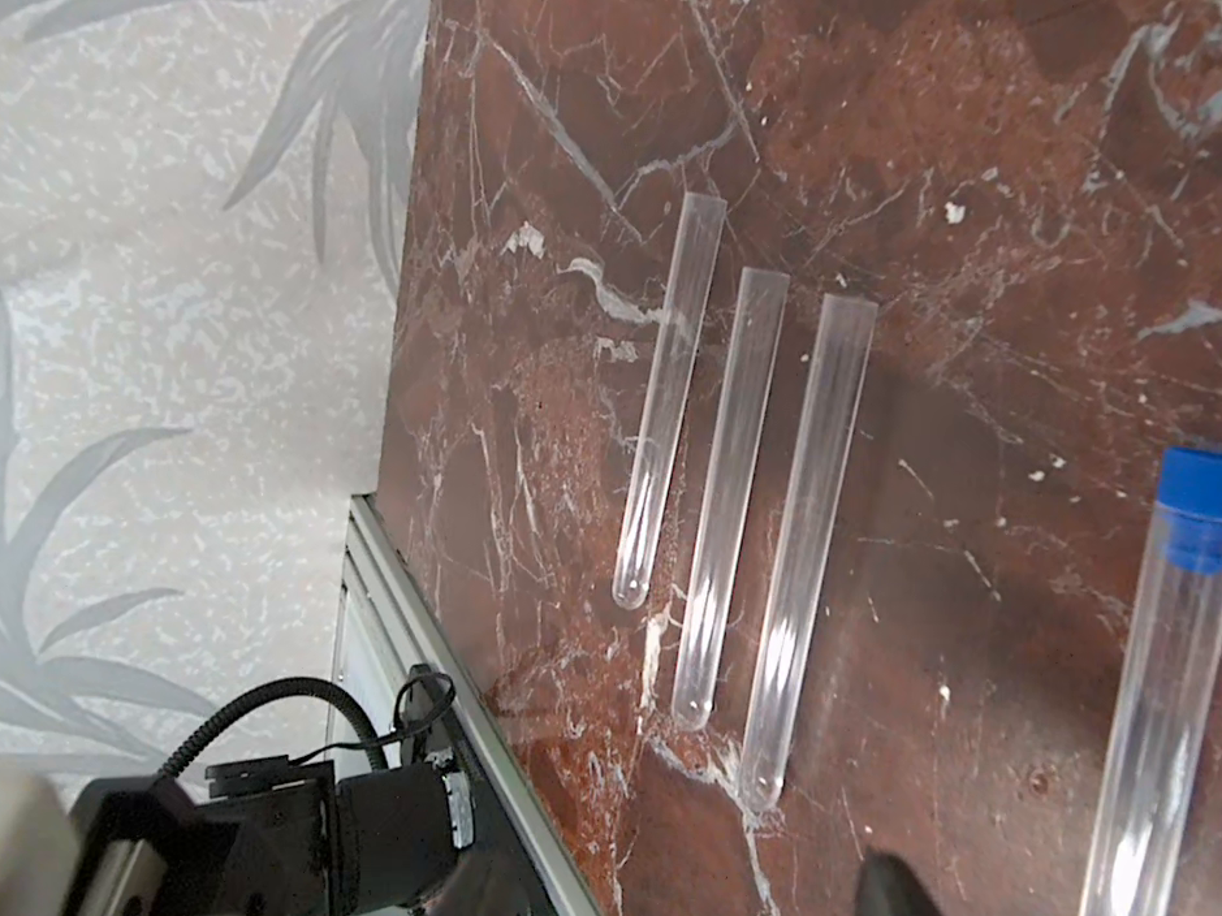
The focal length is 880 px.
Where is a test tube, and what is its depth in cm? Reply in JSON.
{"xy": [699, 216], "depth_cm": 31.4}
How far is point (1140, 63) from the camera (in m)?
0.185
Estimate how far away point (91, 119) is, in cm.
57.2
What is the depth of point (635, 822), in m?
0.346
